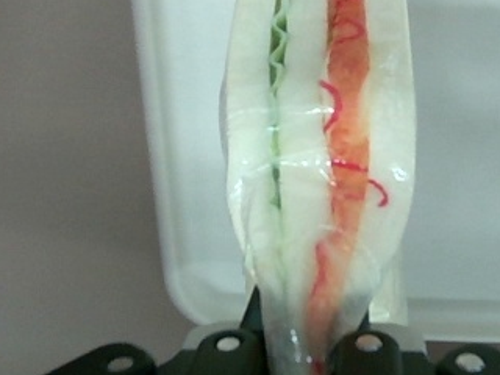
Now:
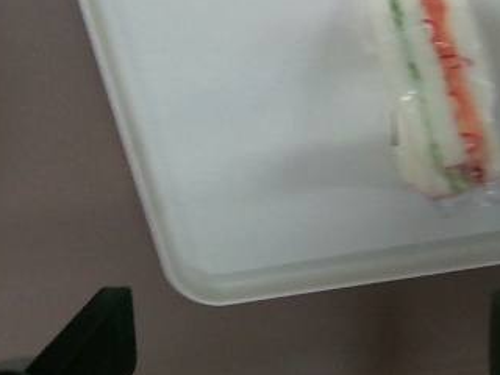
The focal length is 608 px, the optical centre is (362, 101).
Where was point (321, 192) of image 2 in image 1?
hidden
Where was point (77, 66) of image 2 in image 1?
[106, 0]
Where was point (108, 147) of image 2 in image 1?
[126, 111]
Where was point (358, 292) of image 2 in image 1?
hidden
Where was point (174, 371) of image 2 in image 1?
out of view
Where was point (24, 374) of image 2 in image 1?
on the gripper
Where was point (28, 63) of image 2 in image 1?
out of view
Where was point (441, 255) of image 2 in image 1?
out of view
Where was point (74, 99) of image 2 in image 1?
[94, 41]
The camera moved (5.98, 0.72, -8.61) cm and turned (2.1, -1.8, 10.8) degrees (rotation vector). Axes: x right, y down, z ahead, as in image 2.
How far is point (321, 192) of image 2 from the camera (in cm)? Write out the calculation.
Same point in image 1: hidden, so can't triangulate
Estimated depth: about 39.7 cm
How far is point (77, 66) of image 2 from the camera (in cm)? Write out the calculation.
Same point in image 1: (106, 0)
Lens distortion: small
Without the rotation = (106, 0) rotated by (-2.1, 1.8, -10.8) degrees = (117, 71)
Parallax in x = 117 - 77 = 40 px
Pixels from centre = 117 - 362 = -245 px
Depth = (focal length * move right - pixels from centre * move ahead) / parallax = (608 * 5.98 - (-245) * (-8.61)) / 40 = (3635.84 - 2109.45) / 40 = 1526.39 / 40 = 38.2 cm
